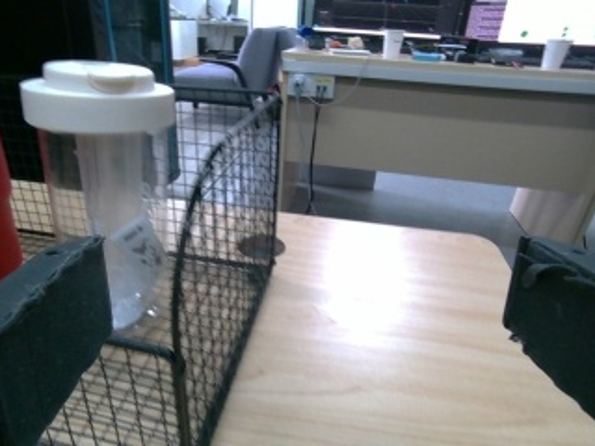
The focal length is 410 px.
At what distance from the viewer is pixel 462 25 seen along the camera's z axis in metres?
1.721

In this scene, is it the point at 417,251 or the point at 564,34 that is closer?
the point at 417,251

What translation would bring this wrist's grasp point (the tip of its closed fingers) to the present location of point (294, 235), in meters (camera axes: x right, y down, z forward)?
(-0.006, 0.007, 0.340)

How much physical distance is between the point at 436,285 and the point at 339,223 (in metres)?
0.139

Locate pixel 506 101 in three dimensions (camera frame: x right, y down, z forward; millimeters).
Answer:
(729, -427, 1455)

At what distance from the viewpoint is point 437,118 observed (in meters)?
1.504

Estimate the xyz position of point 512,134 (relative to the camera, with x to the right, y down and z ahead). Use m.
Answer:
(0.774, -0.320, 1.505)

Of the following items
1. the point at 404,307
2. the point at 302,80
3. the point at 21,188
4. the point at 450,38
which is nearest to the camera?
the point at 404,307

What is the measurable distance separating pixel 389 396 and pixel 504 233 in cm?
192.7

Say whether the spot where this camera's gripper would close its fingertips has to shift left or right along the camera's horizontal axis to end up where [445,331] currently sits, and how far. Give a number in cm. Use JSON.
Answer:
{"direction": "right", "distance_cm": 11.5}

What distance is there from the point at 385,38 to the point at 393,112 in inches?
10.81

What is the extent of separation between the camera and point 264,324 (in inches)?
12.57

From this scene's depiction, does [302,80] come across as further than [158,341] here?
Yes

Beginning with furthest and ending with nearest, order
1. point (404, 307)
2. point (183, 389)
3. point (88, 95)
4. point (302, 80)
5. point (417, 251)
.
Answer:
point (302, 80)
point (417, 251)
point (404, 307)
point (88, 95)
point (183, 389)

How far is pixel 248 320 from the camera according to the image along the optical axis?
0.309 metres

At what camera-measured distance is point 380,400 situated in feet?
0.865

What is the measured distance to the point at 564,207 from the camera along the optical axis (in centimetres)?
173.4

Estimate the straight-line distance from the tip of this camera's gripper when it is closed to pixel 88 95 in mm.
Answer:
158

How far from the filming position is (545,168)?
5.084ft

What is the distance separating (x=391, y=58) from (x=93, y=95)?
1.448 metres

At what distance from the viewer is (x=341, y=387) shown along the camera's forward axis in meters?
0.271

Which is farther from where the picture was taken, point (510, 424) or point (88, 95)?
point (510, 424)

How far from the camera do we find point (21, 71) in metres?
1.269

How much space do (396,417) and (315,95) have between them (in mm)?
1390

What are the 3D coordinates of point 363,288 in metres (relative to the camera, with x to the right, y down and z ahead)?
(0.059, 0.060, 0.372)

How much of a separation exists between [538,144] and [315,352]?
153.2cm

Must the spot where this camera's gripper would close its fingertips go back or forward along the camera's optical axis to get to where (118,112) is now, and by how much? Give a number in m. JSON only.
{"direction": "forward", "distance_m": 0.095}
